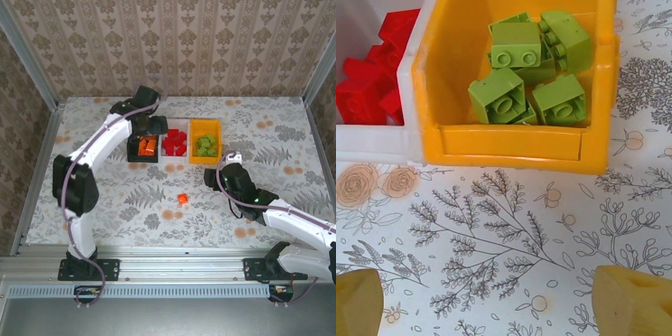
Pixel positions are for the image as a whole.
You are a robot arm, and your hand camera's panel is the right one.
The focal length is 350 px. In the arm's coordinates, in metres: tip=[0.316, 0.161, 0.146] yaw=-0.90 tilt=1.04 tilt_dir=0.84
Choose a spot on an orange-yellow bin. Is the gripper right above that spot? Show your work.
Orange-yellow bin: pixel (507, 145)
Going straight down, the gripper lands at: (552, 333)
Offset right in the picture ≈ -0.010 m
Offset up in the picture ≈ 0.103 m
Picture right, in the arm's axes = (cos(yaw), sin(yaw)) = (cos(-0.90), sin(-0.90)) = (0.622, -0.783)
Picture up, in the arm's axes = (-sin(yaw), cos(yaw)) = (0.783, 0.622)
Move = offset right * picture right + offset up * picture up = -0.010 * (0.622, -0.783) + 0.103 * (0.783, 0.622) = (0.074, 0.072) m
Goal = tip + move = (0.316, 0.161) + (0.074, 0.072) = (0.390, 0.233) m
Distance to move = sqrt(0.074^2 + 0.072^2) = 0.103 m
Lined up (within 0.02 m)? 0.103 >= 0.02, so no
